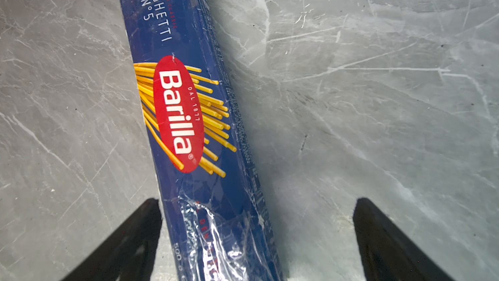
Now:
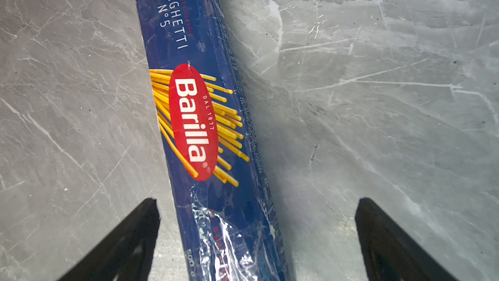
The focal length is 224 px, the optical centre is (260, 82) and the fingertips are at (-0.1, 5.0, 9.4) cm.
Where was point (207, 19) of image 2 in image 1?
[192, 11]
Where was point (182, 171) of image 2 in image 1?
[168, 164]
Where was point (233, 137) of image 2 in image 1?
[220, 127]
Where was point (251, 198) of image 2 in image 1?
[239, 188]
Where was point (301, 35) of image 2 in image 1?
[288, 25]
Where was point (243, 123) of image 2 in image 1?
[229, 113]
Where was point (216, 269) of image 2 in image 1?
[204, 262]
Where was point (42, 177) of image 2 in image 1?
[28, 179]
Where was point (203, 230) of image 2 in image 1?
[190, 223]
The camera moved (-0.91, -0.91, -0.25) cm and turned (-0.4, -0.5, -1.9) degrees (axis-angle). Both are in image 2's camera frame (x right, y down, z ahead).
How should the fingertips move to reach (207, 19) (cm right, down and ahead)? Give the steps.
Match in image 1: (192, 11)
Lens distortion: small
With the camera's turn undone = (192, 11) rotated by (0.4, 0.5, 1.9) degrees = (196, 7)
Shift in y = 7 - 19 = -12 px
Pixels from centre = 7 - 82 = -75 px
Depth = (focal length * move down - pixels from centre * move ahead) / shift = (224 * (-0.91) - (-75) * (-0.25)) / (-12) = (-203.84 - 18.75) / (-12) = -222.59 / (-12) = 18.5 cm
Right of the camera ~ -4.4 cm
Down from the camera ~ -4.9 cm
Offset = (right, down, depth) - fingertips = (-4.4, -4.9, 18.5) - (-0.1, 5.0, 9.4) = (-4.3, -9.9, 9.1) cm
Would the fingertips close on that exact spot? no
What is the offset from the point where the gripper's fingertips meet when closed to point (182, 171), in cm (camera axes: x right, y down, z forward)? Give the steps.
Match in image 1: (168, 164)
Lens distortion: small
With the camera's turn undone = (168, 164) rotated by (0.4, 0.5, 1.9) degrees = (168, 159)
Shift in x = 168 - 182 = -14 px
Pixels from centre = 168 - 260 = -92 px
Depth = (focal length * move right - pixels from centre * move ahead) / shift = (224 * (-0.91) - (-92) * (-0.25)) / (-14) = (-203.84 - 23) / (-14) = -226.84 / (-14) = 16.2 cm
Right of the camera ~ -5.7 cm
Down from the camera ~ 6.0 cm
Offset = (right, down, depth) - fingertips = (-5.7, 6.0, 16.2) - (-0.1, 5.0, 9.4) = (-5.6, 1.0, 6.8) cm
Would the fingertips close on that exact spot? no
